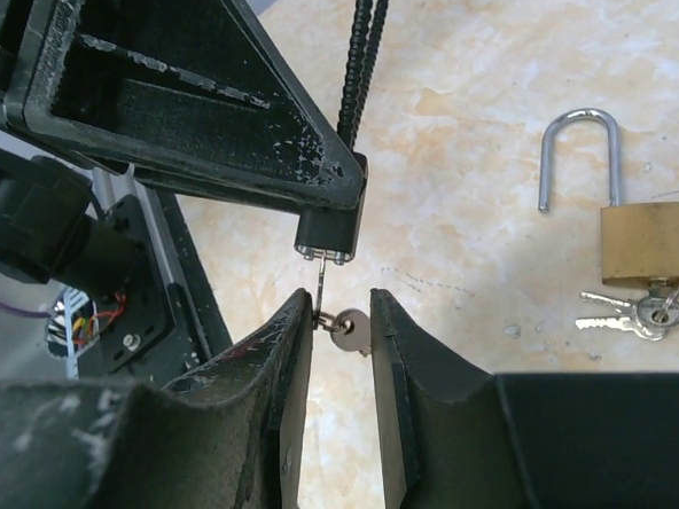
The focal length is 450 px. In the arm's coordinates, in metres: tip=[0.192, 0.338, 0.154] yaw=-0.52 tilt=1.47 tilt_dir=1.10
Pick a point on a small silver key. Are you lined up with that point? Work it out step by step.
Small silver key: pixel (637, 319)
Spot straight below the gripper: (449, 396)
Gap right in the image ≈ 0.105 m
Gap up in the image ≈ 0.027 m
Image right, in the arm's axes = (cos(yaw), sin(yaw)) = (cos(-0.52), sin(-0.52)) = (0.868, -0.497)
Image up, in the arm's axes = (-sin(yaw), cos(yaw)) = (0.497, 0.868)
Move = gap right · image right + gap up · image up = 0.105 · (0.868, -0.497) + 0.027 · (0.497, 0.868) = (0.105, -0.029) m
Goal = tip + move = (0.192, 0.338) + (0.105, -0.029) = (0.297, 0.309) m
Length of the move = √(0.105² + (-0.029)²) = 0.109 m
Lined up (within 0.02 m)? 0.109 ≥ 0.02, so no
